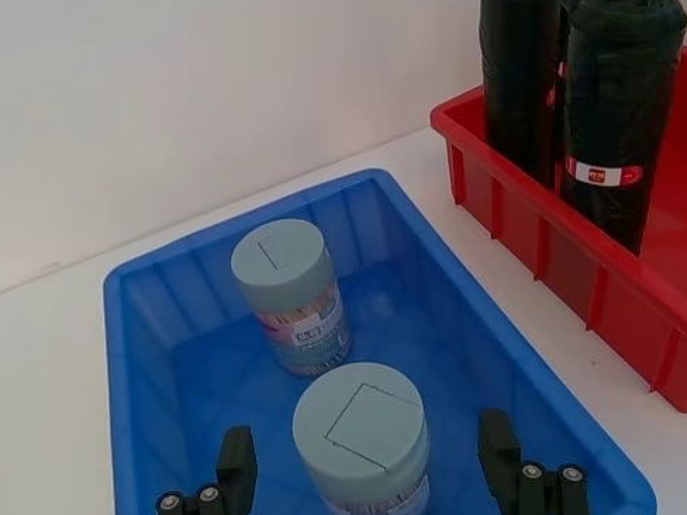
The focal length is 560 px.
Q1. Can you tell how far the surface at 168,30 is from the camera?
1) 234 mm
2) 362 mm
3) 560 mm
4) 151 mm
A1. 2) 362 mm

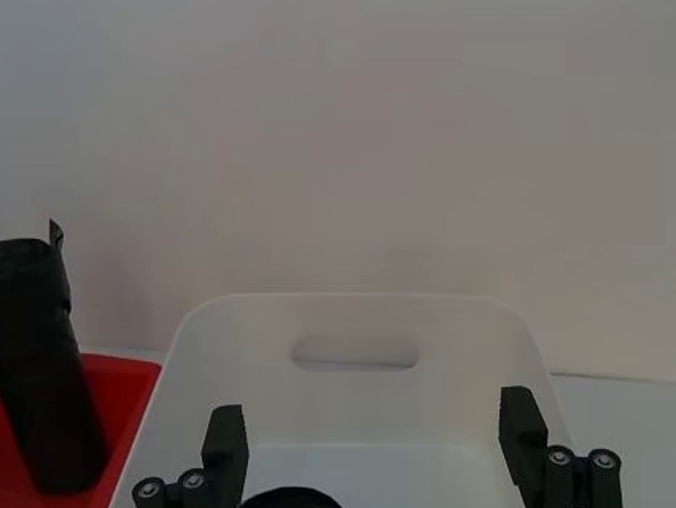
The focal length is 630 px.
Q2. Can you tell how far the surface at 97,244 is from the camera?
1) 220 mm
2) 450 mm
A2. 2) 450 mm

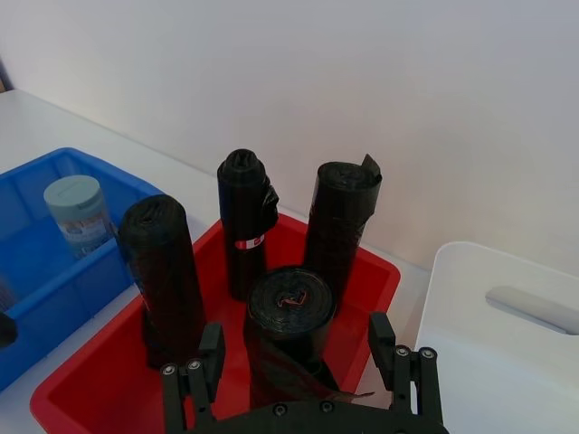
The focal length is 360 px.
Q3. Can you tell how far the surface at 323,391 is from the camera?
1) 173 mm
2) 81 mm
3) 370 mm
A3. 1) 173 mm

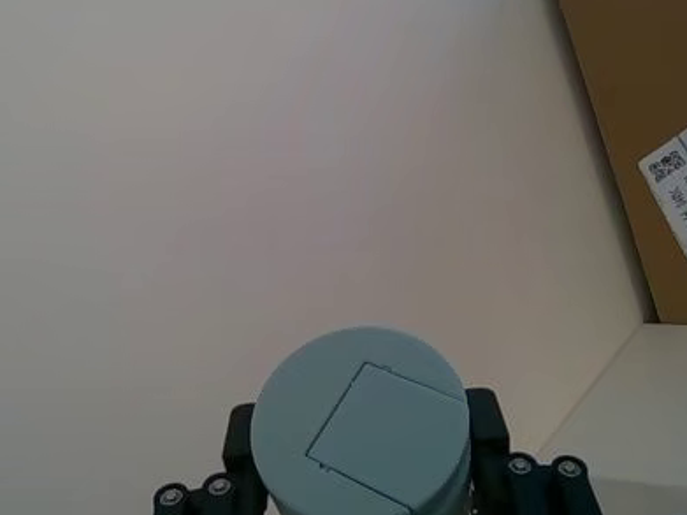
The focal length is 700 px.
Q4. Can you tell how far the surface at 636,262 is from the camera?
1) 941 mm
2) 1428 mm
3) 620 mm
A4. 1) 941 mm

